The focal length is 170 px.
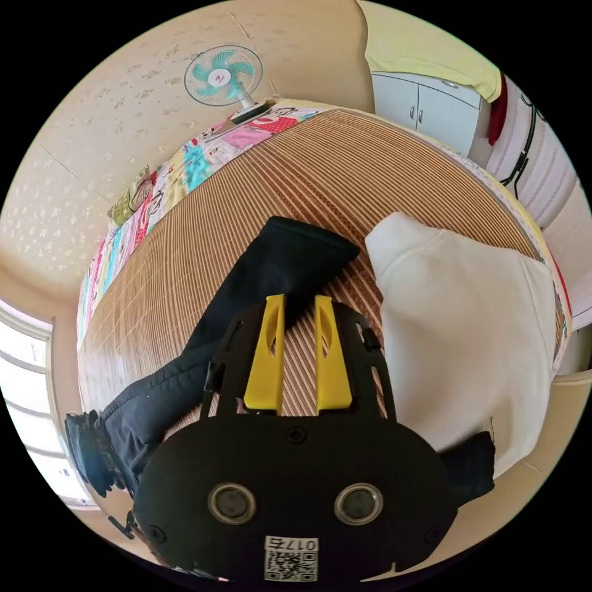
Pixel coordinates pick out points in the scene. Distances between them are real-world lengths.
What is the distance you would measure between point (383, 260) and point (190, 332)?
302 millimetres

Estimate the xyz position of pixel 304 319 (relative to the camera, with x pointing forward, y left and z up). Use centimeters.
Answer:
(20.9, -1.4, -2.3)

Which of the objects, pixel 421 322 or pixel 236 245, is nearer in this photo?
pixel 421 322

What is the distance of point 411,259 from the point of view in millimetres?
125

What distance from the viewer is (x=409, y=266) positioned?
12.7 centimetres

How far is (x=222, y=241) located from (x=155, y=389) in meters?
0.29

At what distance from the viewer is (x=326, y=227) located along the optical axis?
0.23m

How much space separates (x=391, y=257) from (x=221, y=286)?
223mm

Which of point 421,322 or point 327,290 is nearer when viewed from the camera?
point 421,322

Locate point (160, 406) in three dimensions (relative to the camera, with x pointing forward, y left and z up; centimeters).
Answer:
(20.2, 22.1, -17.5)

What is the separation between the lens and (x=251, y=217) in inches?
11.39

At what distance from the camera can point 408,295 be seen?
12.7cm

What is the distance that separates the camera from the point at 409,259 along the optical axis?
0.13 metres

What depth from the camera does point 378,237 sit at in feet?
0.51

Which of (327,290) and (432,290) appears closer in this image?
(432,290)

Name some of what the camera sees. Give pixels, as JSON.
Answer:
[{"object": "fan", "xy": [225, 74]}, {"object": "white garment", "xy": [468, 333]}, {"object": "striped mat", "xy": [345, 179]}, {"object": "cabinet", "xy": [425, 105]}]

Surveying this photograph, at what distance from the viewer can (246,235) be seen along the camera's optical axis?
279mm
